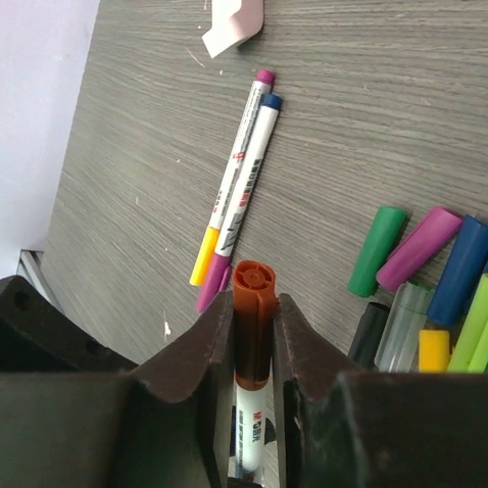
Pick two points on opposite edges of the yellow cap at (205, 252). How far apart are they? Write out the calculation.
Real span ~ 3.9 cm
Edge pixels: (195, 284), (214, 228)
Apparent span = sqrt((214 - 195)**2 + (284 - 228)**2) = 59 px
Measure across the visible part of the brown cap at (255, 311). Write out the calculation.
Real span ~ 3.9 cm
Edge pixels: (255, 261), (255, 389)
Apparent span = 389 - 261 = 128 px
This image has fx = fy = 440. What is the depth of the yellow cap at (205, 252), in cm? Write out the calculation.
Distance = focal length * real span / apparent span = 440 * 3.9 / 59 = 29.1 cm
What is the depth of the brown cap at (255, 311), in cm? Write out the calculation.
Distance = focal length * real span / apparent span = 440 * 3.9 / 128 = 13.4 cm
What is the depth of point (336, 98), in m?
0.226
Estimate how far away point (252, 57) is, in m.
0.280
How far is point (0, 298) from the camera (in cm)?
15.1
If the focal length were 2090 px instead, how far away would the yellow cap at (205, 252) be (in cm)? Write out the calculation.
Distance = focal length * real span / apparent span = 2090 * 3.9 / 59 = 138.2 cm
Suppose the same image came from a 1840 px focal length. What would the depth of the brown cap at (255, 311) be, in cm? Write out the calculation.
Distance = focal length * real span / apparent span = 1840 * 3.9 / 128 = 56.1 cm
